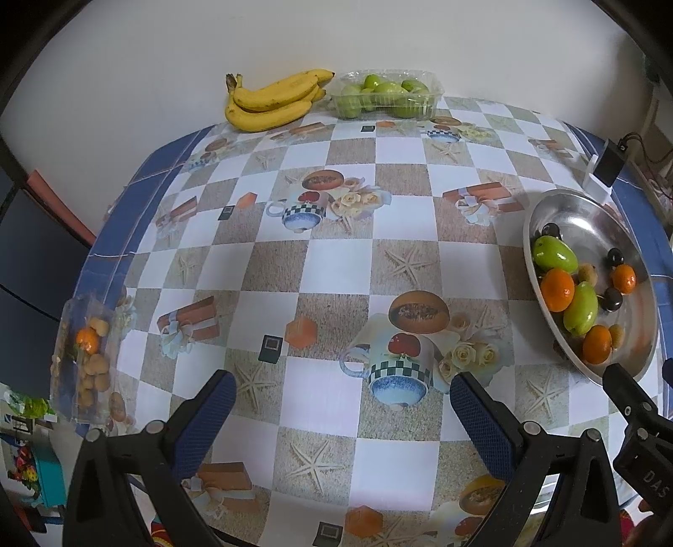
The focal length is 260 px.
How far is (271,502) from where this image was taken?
6.54 inches

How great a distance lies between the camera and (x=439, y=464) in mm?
162

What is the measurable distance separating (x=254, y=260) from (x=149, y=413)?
224mm

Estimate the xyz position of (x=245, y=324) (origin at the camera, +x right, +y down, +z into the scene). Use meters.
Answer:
(-0.094, 0.028, 0.240)

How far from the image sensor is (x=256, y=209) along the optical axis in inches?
11.96

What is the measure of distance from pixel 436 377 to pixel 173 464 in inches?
7.47

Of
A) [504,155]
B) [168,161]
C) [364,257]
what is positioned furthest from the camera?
[168,161]

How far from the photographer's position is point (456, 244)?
0.239 meters

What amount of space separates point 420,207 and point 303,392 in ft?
0.725

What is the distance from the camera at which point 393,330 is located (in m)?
0.215

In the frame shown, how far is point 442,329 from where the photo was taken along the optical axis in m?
0.208

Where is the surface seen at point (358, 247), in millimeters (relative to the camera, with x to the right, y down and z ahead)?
(17, -48, 255)

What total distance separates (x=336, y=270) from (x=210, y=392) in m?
0.180

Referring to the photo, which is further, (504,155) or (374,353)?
(504,155)

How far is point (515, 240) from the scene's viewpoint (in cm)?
22.8

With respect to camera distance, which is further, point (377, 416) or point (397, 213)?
point (397, 213)

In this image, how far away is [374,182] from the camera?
28.8 cm
